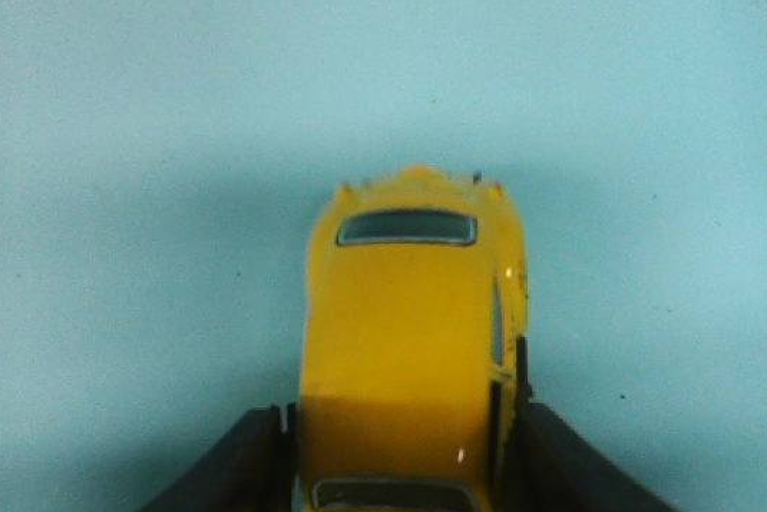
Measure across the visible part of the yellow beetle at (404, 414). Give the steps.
Physical span ≈ 3.5 cm
Endpoints: (300, 416), (512, 413)
Apparent span = sqrt((512 - 300)^2 + (416 - 413)^2) = 212 px
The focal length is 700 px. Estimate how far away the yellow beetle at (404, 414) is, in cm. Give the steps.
Distance from the camera = focal length * physical span / apparent span = 700 * 3.5 / 212 = 11.6 cm
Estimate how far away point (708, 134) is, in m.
0.188
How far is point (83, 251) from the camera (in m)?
0.178
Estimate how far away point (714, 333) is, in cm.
17.8
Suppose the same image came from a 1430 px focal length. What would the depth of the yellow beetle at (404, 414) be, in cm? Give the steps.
Distance from the camera = focal length * physical span / apparent span = 1430 * 3.5 / 212 = 23.6 cm
